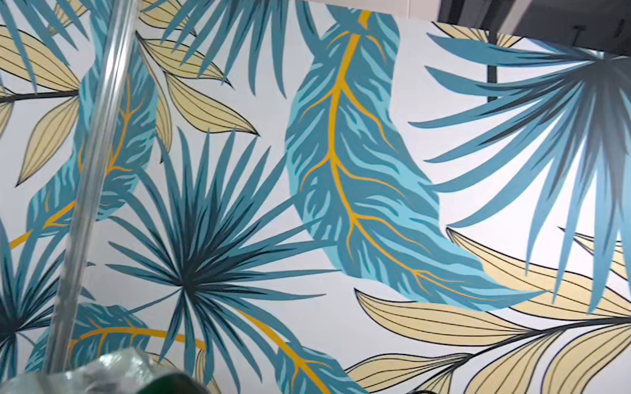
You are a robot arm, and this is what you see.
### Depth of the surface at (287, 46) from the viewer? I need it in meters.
0.673 meters.

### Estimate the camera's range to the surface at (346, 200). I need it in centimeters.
64.5 centimeters.

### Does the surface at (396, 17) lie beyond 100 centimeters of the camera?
No.

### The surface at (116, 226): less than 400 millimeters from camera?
No.

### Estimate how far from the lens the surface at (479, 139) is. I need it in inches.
24.3 inches.

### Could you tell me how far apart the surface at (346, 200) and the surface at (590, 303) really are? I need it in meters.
0.335 meters.

